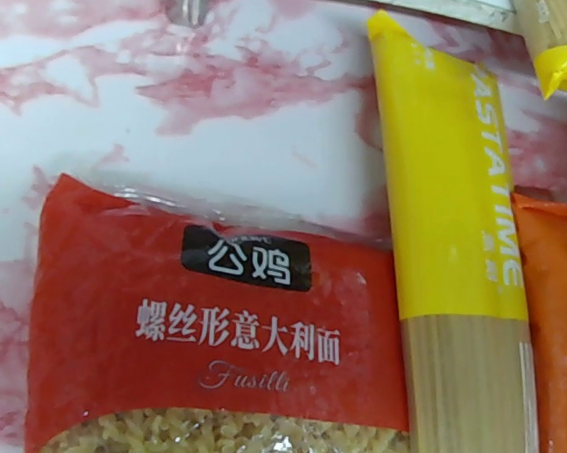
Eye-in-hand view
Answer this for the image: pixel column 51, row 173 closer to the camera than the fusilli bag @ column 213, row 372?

no

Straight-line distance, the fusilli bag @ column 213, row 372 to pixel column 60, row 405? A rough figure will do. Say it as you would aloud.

six centimetres

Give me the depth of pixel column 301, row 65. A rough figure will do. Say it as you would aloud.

twenty-eight centimetres

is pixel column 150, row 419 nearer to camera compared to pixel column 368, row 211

yes

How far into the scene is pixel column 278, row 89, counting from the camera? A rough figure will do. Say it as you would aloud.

twenty-eight centimetres

